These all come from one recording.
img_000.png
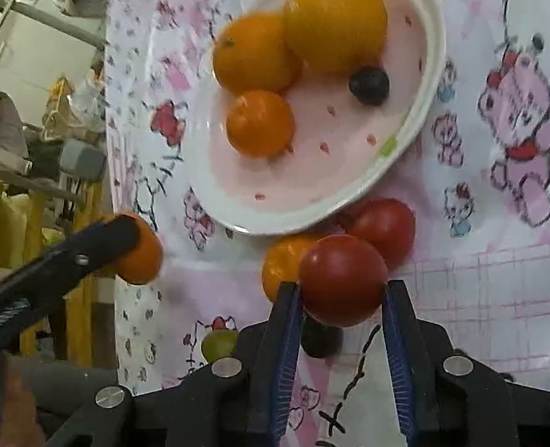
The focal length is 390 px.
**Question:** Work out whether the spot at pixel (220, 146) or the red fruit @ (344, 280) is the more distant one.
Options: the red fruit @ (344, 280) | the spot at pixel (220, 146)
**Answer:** the spot at pixel (220, 146)

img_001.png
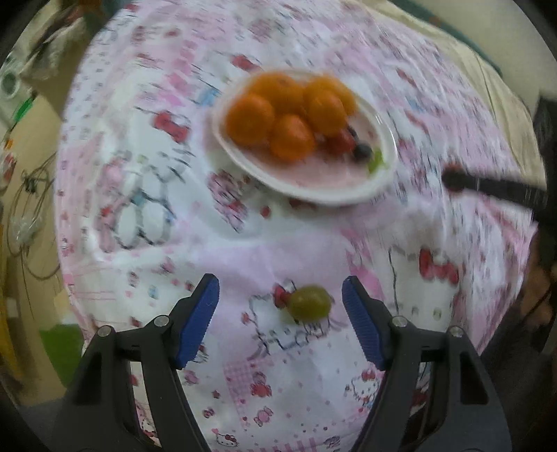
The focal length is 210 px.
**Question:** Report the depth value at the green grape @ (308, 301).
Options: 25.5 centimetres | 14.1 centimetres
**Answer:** 14.1 centimetres

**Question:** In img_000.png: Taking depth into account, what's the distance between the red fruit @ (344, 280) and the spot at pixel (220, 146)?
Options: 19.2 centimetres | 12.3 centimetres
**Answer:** 19.2 centimetres

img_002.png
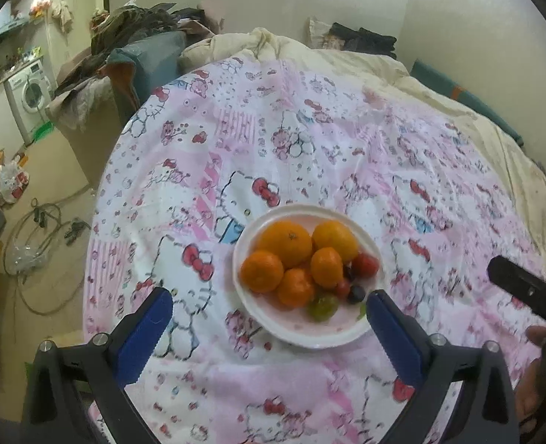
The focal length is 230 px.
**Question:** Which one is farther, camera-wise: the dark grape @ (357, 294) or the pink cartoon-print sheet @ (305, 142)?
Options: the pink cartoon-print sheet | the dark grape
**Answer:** the pink cartoon-print sheet

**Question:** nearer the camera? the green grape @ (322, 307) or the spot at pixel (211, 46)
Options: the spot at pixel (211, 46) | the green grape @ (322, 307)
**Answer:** the green grape @ (322, 307)

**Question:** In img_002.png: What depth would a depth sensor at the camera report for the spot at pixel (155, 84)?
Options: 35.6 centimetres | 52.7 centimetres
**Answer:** 35.6 centimetres

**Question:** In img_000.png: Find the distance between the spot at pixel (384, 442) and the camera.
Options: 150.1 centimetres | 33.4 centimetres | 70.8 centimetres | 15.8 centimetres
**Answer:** 15.8 centimetres

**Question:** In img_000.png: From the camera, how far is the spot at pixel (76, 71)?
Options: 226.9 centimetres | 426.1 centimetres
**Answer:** 226.9 centimetres

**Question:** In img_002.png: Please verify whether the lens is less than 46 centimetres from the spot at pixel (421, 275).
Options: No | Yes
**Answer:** Yes

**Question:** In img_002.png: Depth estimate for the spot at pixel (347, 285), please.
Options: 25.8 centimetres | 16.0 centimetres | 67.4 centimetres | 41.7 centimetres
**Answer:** 25.8 centimetres

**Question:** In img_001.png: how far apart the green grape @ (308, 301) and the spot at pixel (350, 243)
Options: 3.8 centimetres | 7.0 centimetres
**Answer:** 7.0 centimetres

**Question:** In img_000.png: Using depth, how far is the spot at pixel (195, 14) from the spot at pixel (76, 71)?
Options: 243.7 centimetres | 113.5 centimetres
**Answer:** 243.7 centimetres

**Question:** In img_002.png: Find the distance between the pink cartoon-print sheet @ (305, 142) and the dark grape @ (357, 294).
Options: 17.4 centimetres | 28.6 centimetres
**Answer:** 28.6 centimetres

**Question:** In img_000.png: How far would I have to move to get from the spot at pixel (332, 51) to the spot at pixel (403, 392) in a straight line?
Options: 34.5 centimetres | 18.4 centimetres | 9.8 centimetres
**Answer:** 18.4 centimetres

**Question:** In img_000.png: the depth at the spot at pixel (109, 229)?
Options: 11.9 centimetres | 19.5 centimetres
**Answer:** 19.5 centimetres

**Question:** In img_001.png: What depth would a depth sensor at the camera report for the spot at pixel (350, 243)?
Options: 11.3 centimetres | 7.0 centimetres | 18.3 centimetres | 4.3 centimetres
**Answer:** 18.3 centimetres

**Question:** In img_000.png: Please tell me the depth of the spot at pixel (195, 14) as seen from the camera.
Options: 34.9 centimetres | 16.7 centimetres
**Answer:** 34.9 centimetres

